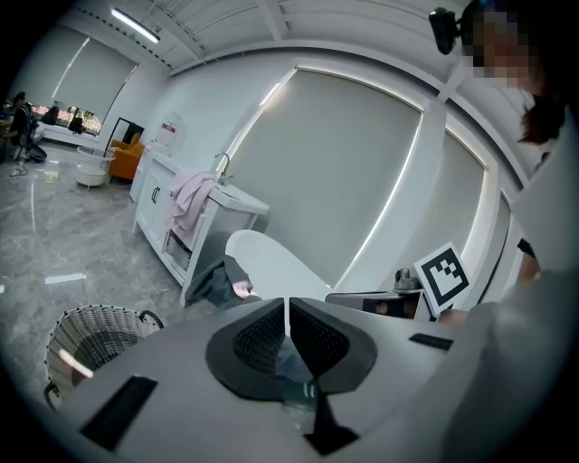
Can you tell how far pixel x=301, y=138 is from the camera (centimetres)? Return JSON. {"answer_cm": 112.1}
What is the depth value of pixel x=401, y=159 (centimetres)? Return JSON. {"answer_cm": 90.0}
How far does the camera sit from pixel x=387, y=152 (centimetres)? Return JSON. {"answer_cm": 93.1}
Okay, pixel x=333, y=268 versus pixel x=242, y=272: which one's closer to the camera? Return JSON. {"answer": "pixel x=242, y=272"}
